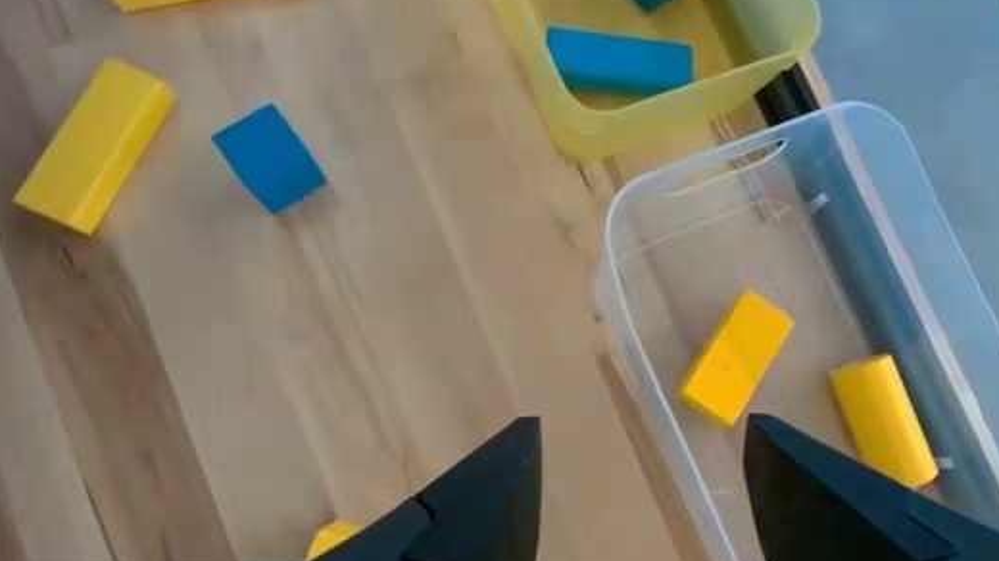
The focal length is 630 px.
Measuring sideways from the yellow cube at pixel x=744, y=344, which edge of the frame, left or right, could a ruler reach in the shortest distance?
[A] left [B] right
B

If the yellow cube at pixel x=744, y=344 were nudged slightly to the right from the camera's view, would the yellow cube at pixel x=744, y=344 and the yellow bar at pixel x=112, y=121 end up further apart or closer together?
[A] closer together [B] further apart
B

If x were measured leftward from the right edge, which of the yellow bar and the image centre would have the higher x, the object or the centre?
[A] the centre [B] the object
B

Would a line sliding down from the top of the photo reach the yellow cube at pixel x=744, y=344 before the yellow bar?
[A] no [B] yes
A

